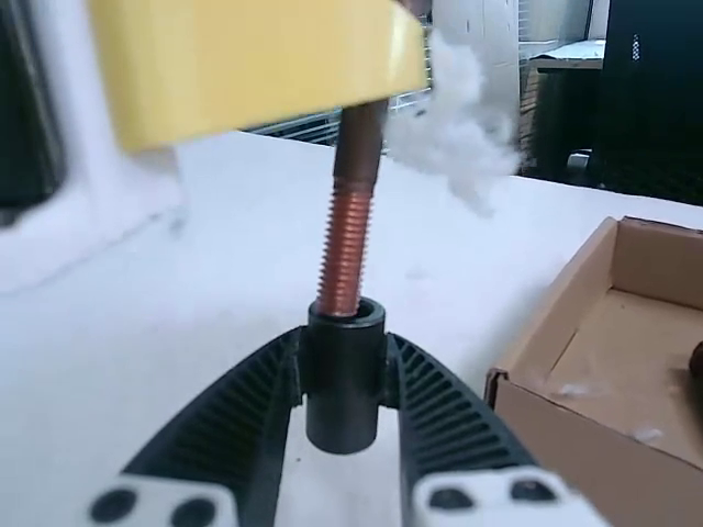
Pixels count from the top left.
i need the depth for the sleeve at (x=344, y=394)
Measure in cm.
~11.8cm

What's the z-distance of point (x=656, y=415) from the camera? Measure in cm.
~19.0cm

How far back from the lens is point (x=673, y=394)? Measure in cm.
~19.9cm

